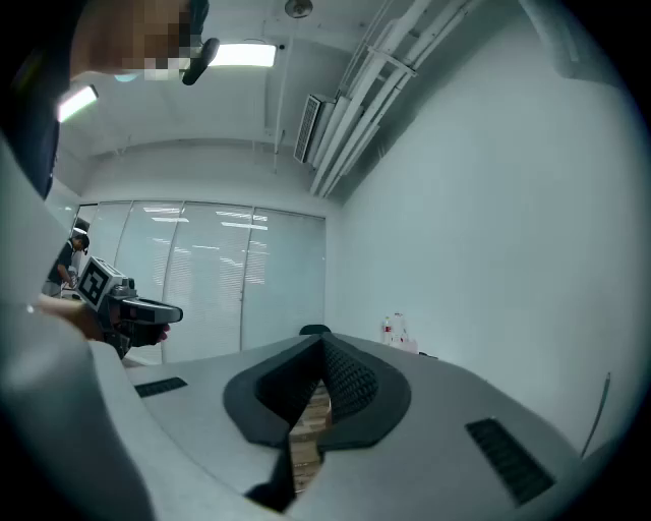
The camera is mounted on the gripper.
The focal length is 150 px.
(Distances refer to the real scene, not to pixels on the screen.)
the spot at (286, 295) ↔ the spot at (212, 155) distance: 2.71 metres.
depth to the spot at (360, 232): 1.89 metres.
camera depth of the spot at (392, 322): 1.20 metres.
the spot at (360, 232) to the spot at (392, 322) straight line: 1.12 metres.
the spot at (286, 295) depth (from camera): 1.98 metres.
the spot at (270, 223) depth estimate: 2.14 metres.
